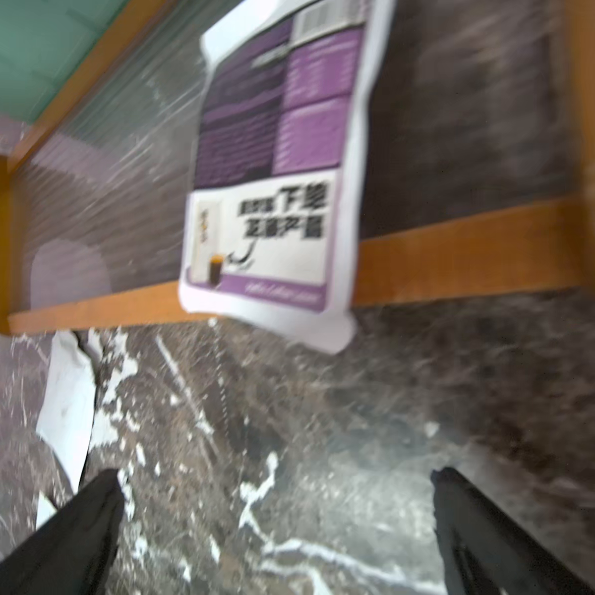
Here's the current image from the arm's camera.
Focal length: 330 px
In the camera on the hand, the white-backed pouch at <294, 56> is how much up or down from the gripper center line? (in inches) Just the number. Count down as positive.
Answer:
-4.2
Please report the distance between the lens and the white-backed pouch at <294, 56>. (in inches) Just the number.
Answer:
4.5
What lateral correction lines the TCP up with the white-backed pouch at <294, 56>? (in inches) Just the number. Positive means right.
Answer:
+0.2
